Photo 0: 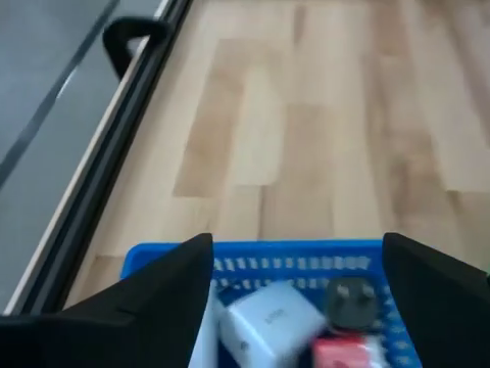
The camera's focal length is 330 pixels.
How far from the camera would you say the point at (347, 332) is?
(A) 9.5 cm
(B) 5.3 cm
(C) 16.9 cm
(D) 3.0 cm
(C)
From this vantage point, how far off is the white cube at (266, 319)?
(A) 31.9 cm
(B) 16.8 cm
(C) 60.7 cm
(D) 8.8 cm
(B)
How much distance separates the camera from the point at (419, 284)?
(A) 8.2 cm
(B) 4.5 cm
(A)
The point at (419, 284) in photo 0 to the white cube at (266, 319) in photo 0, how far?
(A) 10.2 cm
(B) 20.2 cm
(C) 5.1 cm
(A)
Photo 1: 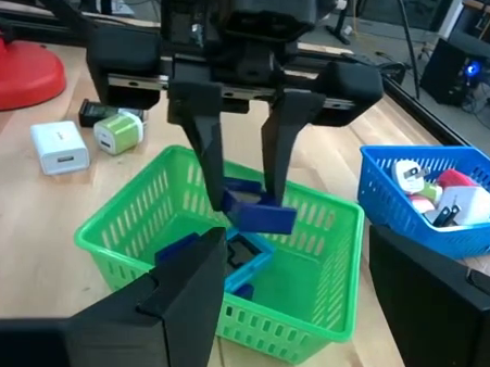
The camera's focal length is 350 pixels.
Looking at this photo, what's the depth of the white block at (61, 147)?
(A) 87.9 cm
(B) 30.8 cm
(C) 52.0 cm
(B)
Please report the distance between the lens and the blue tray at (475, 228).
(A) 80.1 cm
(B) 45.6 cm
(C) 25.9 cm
(C)
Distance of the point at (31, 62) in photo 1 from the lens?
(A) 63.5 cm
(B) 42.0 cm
(B)
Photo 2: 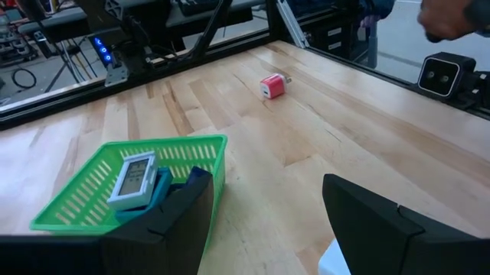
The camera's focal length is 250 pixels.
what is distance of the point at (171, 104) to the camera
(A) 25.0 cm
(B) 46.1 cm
(B)
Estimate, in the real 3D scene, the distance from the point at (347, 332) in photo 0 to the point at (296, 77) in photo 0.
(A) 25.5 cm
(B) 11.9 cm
(A)
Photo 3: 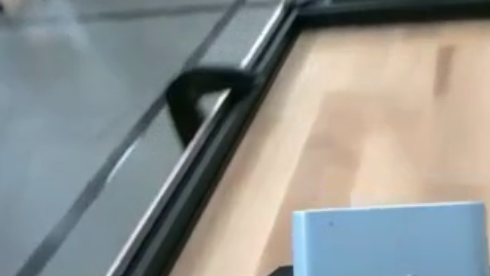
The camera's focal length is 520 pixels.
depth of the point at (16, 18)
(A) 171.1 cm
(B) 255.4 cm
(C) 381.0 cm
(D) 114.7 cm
(C)
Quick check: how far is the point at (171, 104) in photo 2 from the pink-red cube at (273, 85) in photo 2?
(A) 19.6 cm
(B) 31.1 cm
(A)
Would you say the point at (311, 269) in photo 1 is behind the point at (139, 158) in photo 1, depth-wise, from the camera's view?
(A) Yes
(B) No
(B)
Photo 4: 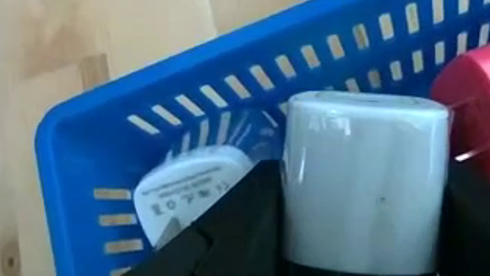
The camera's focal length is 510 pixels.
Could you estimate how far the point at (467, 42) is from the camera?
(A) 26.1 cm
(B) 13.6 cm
(B)
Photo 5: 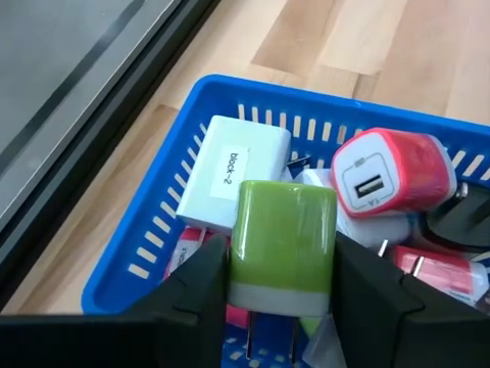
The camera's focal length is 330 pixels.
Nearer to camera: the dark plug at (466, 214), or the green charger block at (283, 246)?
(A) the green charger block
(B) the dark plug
(A)
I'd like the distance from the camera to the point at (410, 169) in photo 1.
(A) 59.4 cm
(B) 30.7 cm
(B)
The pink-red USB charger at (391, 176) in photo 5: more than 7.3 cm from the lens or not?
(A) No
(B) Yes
(B)
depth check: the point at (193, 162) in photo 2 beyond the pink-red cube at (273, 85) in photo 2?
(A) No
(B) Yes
(A)
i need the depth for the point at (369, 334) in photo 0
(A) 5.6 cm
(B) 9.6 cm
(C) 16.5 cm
(C)
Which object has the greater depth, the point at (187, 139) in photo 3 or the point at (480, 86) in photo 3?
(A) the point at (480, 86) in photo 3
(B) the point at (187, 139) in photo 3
(B)
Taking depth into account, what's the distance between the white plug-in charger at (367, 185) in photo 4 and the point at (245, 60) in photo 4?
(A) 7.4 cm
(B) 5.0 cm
(B)
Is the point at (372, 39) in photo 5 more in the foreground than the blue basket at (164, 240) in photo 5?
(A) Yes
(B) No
(B)
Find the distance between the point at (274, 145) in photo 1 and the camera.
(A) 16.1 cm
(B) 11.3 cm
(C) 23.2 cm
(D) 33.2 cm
(C)
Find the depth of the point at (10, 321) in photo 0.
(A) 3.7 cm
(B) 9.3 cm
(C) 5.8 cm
(A)
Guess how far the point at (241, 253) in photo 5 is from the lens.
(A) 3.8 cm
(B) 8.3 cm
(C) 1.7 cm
(B)
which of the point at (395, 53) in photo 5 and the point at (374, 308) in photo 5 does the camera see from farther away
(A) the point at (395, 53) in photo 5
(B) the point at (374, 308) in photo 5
(A)
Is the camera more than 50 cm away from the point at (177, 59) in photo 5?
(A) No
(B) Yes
(A)
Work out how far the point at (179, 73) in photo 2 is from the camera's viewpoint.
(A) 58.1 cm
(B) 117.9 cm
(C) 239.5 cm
(A)
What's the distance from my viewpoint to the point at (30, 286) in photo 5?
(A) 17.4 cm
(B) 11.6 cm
(A)
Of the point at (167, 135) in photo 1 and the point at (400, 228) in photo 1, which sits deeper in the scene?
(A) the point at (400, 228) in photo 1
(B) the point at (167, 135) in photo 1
(B)
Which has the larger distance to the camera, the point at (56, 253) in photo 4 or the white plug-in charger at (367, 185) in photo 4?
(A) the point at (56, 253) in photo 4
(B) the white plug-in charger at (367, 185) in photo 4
(A)
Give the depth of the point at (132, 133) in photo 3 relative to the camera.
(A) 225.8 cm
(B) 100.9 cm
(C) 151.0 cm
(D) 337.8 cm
(A)
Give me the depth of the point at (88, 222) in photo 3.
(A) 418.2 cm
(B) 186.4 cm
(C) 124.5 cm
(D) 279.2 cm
(B)
